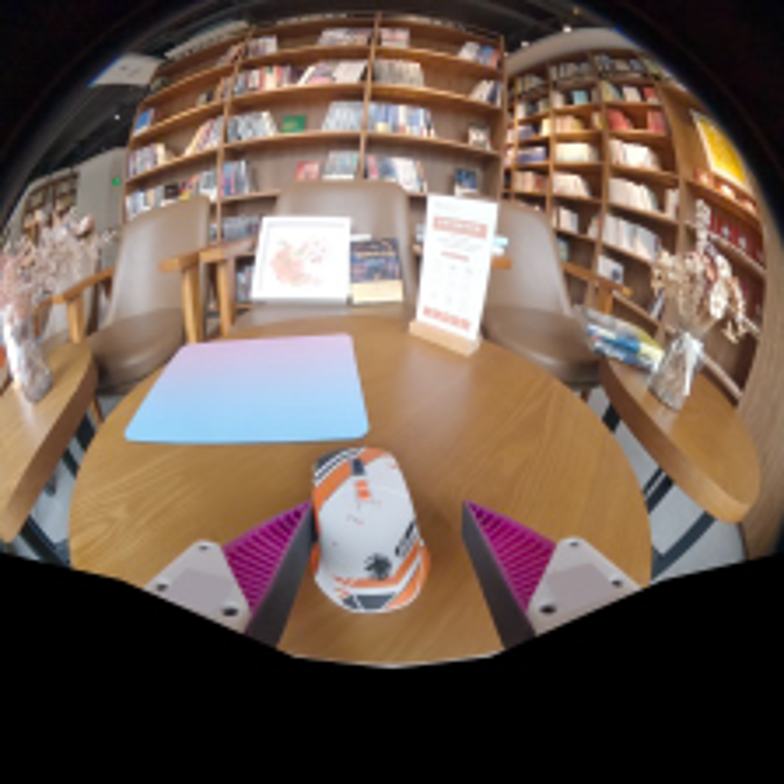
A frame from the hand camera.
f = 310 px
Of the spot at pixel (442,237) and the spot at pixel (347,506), the spot at pixel (347,506) is lower.
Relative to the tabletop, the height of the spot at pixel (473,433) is 0 centimetres.
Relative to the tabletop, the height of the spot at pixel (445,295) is 7 centimetres.
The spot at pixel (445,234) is 15 centimetres above the tabletop.
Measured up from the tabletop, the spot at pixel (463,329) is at 3 centimetres.
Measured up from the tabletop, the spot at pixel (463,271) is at 11 centimetres.
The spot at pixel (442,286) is 8 centimetres above the tabletop.
